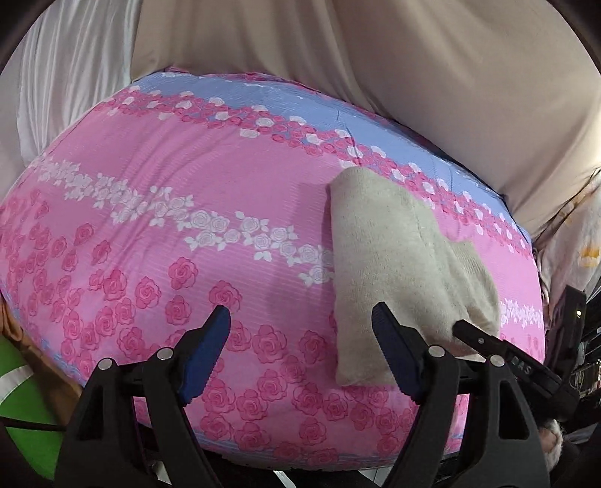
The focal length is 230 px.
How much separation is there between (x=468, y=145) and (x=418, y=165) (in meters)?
0.210

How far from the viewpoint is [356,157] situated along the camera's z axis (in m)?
0.432

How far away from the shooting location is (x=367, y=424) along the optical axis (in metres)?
0.194

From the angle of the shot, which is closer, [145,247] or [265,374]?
[265,374]

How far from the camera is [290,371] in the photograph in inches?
8.38

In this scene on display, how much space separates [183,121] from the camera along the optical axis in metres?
0.359

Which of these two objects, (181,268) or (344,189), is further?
(344,189)

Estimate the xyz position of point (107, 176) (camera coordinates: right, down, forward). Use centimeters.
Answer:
(-30.1, -10.7, 25.8)

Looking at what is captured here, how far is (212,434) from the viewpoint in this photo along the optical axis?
0.499 ft

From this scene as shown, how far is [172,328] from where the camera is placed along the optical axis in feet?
0.658

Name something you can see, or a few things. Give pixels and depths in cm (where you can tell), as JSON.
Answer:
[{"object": "white curtain", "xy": [68, 74]}, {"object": "garment", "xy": [398, 255], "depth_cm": 22.6}, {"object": "cover", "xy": [169, 195], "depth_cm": 27.2}]

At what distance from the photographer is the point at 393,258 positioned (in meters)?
0.225

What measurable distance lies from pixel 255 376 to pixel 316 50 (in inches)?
27.43

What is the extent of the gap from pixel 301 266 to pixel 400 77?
20.70 inches

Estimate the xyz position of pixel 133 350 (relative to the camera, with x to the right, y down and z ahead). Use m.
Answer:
(-0.169, 0.108, 0.173)

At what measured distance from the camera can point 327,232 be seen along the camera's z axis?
1.038 feet

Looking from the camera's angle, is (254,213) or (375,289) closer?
(375,289)

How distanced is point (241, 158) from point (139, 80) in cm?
49.9
